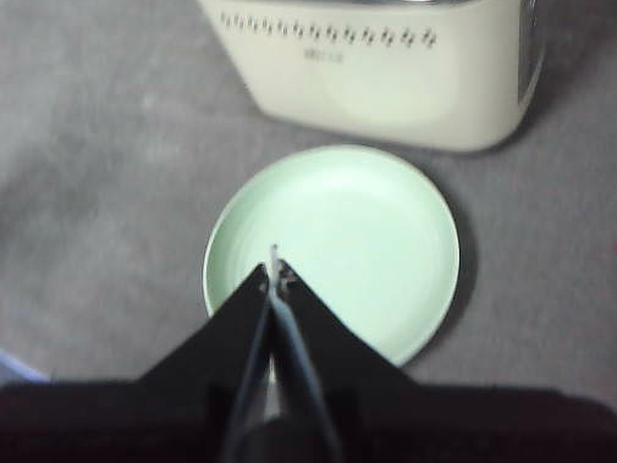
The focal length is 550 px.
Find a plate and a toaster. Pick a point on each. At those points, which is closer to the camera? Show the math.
Plate: at (343, 235), depth ≈ 44.8 cm
Toaster: at (386, 64), depth ≈ 37.5 cm
Comparison: 37.5 < 44.8
Closer: toaster
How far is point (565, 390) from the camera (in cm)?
34.4
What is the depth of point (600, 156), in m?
0.42
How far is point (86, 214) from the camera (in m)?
0.55
